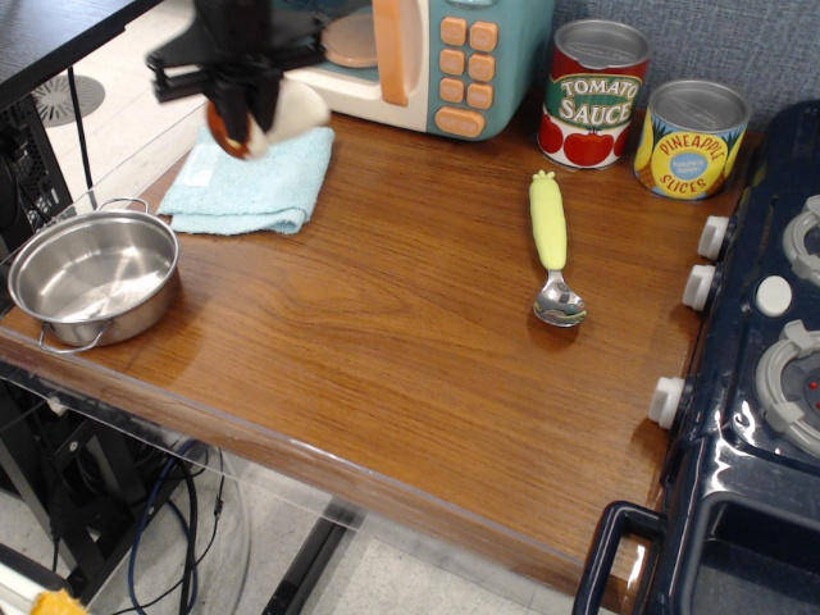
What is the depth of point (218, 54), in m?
0.41
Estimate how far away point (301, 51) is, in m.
0.45
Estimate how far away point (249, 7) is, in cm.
39.2
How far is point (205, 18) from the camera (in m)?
0.42
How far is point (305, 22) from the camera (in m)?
0.44
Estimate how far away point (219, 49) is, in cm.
41.2
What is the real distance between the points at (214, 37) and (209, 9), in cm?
1.5
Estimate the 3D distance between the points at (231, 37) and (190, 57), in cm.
2.6
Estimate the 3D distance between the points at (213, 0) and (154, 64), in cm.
4.7
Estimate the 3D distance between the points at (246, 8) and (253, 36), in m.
0.02
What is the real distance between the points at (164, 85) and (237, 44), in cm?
4.7
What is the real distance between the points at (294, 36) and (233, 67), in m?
0.04
